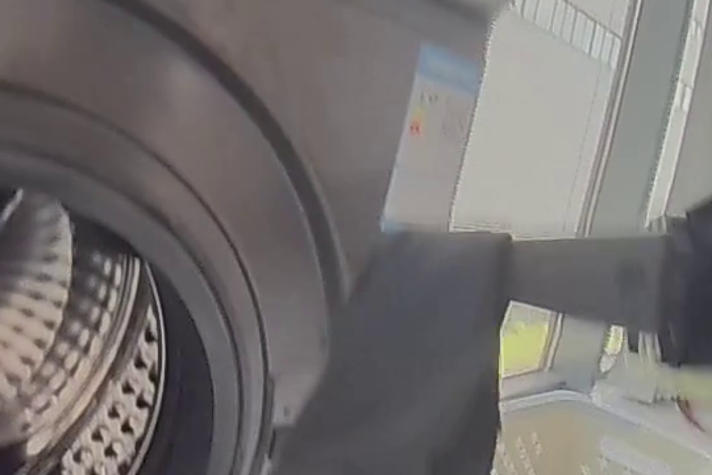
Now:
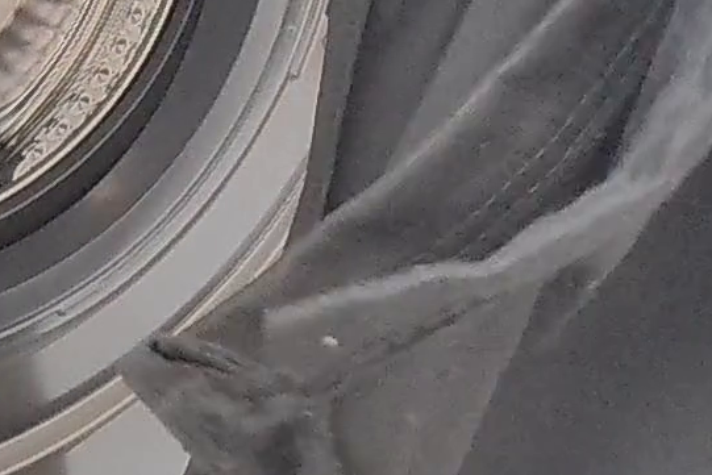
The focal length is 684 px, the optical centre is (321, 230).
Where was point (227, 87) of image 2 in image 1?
out of view
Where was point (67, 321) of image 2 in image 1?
out of view
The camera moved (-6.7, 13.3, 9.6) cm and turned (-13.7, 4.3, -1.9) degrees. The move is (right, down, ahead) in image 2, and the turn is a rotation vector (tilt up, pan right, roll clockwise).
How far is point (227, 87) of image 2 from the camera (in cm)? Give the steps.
Match in image 1: out of view, so can't triangulate
Depth: about 28.4 cm
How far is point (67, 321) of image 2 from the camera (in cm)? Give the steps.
Match in image 1: out of view, so can't triangulate
Depth: about 27.9 cm
